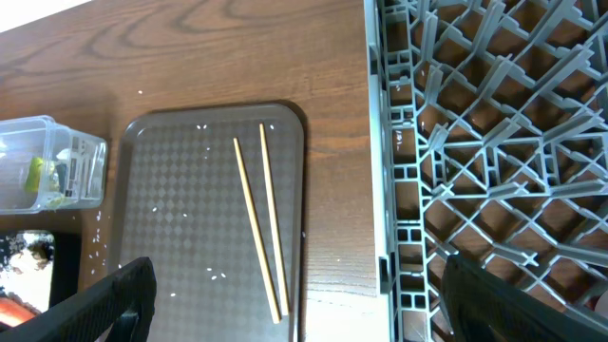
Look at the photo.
**Robot self-check: advance 33 centimeters in gripper direction; still short of the chopstick @ (262, 259)?
1) No
2) Yes**
1)

**Relative to the hand, does the chopstick @ (262, 259) fall on the left or right?
1) right
2) left**
2)

